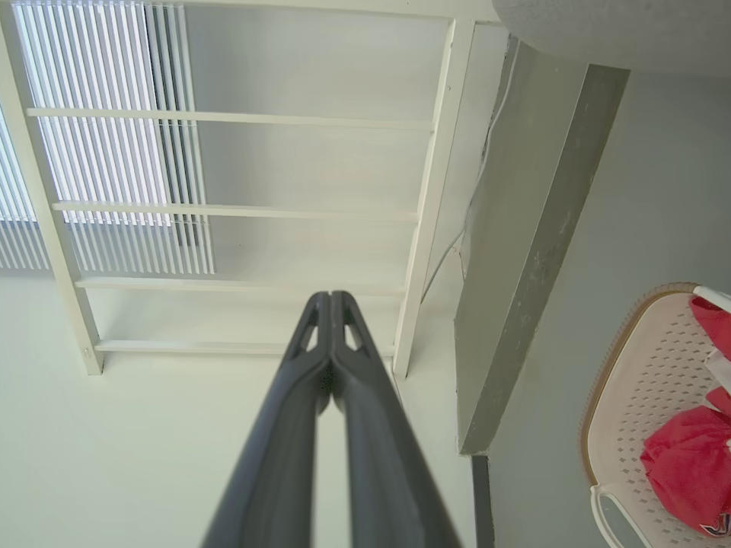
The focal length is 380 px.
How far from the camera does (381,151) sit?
1.023m

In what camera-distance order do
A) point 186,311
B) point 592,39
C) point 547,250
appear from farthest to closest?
1. point 186,311
2. point 547,250
3. point 592,39

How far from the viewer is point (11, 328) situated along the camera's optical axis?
99.9 centimetres

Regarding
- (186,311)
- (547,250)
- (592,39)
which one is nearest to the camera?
(592,39)

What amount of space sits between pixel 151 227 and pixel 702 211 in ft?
3.582

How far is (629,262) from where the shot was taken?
62.2 cm

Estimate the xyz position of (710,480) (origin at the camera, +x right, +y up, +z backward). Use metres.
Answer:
(0.343, -0.206, -0.396)

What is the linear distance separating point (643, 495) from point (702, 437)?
0.095 m

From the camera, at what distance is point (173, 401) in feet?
3.248

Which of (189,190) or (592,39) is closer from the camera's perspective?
(592,39)

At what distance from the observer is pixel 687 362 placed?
0.456m

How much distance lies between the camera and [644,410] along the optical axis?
0.486m

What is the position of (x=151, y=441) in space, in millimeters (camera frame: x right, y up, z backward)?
(-581, -460, -947)

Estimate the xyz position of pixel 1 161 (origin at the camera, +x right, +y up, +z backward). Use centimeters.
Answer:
(-102.3, 31.9, -91.3)

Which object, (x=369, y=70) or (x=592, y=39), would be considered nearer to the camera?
(x=592, y=39)

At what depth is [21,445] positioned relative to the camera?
0.897 m

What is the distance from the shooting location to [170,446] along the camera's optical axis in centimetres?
94.9

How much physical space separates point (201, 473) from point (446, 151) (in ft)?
3.262

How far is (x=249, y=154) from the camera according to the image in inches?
38.55

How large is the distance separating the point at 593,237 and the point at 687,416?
33.6 cm

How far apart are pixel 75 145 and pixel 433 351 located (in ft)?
3.501

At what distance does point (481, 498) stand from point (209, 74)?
1.293 meters

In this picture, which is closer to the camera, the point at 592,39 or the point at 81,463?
the point at 592,39
